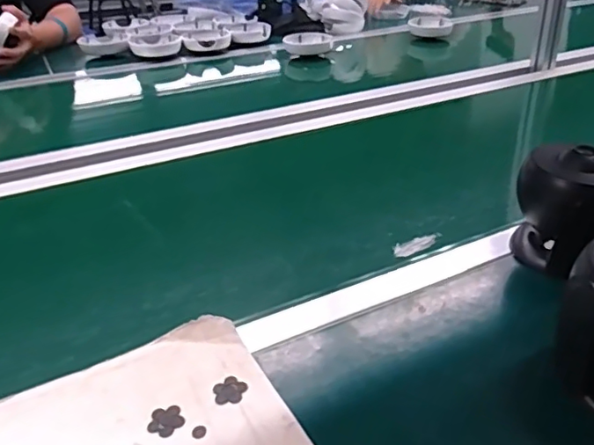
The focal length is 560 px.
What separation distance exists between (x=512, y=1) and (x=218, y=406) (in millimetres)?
1891

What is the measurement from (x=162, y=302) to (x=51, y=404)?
140 mm

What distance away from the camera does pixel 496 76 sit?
3.767ft

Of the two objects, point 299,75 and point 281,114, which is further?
point 299,75

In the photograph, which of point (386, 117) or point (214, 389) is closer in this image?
point (214, 389)

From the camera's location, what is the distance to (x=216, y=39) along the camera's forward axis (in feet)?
4.565

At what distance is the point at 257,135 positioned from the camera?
0.950 m

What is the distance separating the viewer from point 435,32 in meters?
1.491

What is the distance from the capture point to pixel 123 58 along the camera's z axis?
1391 mm

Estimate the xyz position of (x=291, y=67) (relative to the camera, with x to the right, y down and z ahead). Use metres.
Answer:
(-0.012, -0.383, 1.389)

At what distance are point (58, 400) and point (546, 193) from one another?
0.480m

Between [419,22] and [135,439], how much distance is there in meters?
1.368

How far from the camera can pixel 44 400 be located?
1.506ft

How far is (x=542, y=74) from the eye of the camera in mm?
1175

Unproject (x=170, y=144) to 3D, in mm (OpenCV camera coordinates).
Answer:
(-202, -125, 920)

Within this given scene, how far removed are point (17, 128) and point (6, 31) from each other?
0.813ft

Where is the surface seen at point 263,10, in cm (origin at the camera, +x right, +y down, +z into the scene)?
(-9.5, -61.7, 164.2)

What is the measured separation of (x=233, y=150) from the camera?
912mm

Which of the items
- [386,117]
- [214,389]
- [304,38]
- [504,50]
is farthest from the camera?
[504,50]

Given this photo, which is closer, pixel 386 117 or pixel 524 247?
pixel 524 247

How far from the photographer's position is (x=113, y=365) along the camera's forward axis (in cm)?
48.6

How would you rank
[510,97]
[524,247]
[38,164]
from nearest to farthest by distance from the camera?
[524,247]
[38,164]
[510,97]

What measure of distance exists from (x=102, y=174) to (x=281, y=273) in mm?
375
